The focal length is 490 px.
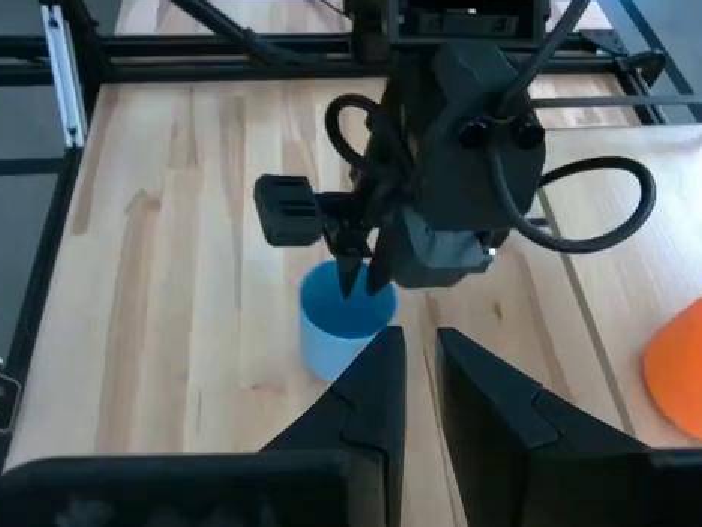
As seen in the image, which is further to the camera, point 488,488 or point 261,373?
point 261,373

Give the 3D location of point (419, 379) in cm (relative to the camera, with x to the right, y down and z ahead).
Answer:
(6.6, 11.0, 46.3)

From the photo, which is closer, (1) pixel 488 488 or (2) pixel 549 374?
(1) pixel 488 488

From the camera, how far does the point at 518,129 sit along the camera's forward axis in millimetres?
206

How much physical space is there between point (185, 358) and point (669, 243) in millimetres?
432

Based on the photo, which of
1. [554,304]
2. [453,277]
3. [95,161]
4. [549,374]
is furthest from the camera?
[95,161]

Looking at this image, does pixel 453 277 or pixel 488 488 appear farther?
pixel 453 277

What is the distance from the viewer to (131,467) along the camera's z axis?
0.036 metres

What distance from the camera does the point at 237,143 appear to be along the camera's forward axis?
612mm

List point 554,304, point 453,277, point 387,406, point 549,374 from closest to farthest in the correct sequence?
point 387,406 < point 453,277 < point 549,374 < point 554,304

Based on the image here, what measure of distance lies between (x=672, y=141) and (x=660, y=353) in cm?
24.3

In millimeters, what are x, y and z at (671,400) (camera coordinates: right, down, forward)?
(194, 83, 280)

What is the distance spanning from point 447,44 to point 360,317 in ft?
0.843

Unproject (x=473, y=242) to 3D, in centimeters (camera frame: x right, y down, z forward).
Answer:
(7.4, -1.3, 29.1)

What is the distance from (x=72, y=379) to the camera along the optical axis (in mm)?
456

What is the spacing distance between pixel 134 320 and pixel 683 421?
461 millimetres

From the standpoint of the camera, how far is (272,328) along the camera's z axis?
48.7cm

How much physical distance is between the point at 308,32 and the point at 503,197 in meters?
0.602

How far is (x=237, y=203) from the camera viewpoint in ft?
1.851

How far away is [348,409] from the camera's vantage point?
0.224ft

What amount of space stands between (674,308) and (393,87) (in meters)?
0.255

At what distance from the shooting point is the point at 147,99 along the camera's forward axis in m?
0.645

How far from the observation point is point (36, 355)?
46.6cm
